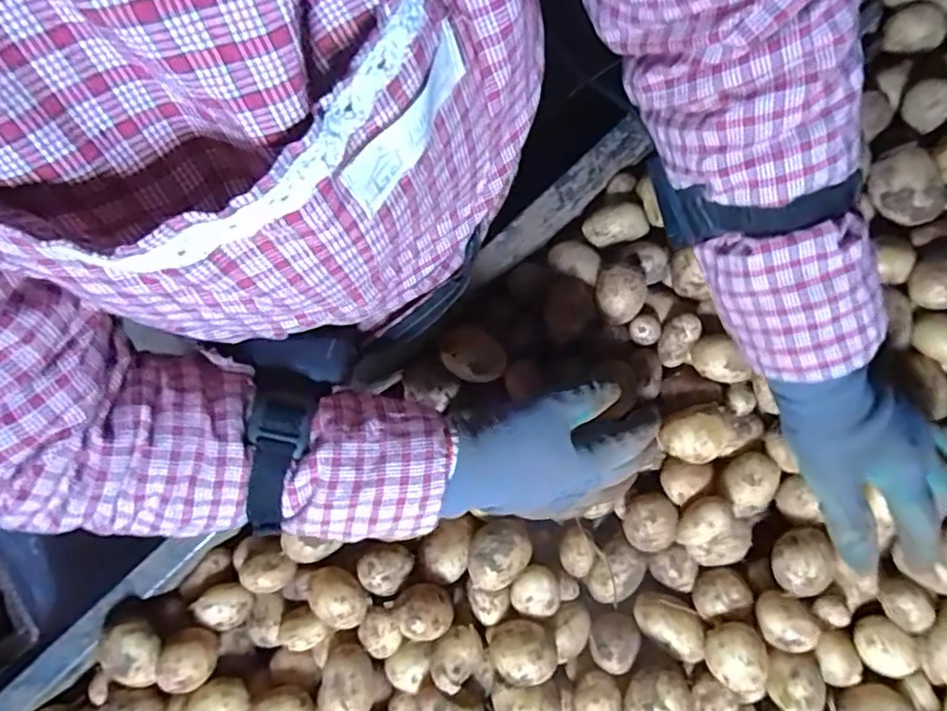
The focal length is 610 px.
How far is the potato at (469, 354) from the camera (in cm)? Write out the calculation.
Opposite edges: (439, 355), (506, 355)
True span ~ 5.6 cm
Span in the image = 506 - 439 = 67 px
Depth = focal length * true span / span in the image = 610 * 5.6 / 67 = 51.0 cm
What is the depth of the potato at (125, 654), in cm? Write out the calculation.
Opposite edges: (132, 620), (133, 688)
True span ~ 5.1 cm
Span in the image = sqrt((133 - 132)**2 + (688 - 620)**2) = 68 px
Depth = focal length * true span / span in the image = 610 * 5.1 / 68 = 45.8 cm
